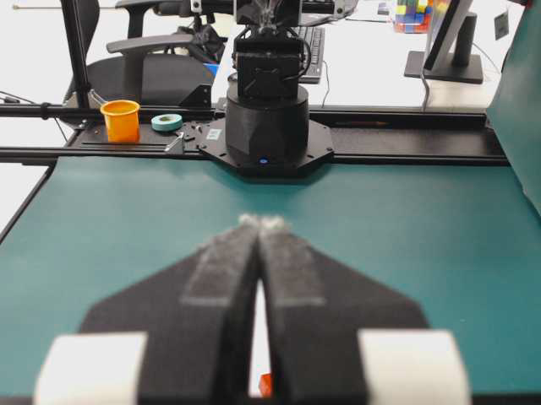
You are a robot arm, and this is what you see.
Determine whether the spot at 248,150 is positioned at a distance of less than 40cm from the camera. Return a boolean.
false

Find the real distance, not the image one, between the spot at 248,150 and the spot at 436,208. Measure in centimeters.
Best guess: 27cm.

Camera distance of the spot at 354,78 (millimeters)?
I'd estimate 1147mm.

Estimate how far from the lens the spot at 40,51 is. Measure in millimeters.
Around 2864mm.

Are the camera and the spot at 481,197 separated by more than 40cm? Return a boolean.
true

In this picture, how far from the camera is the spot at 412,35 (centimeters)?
146cm or so.

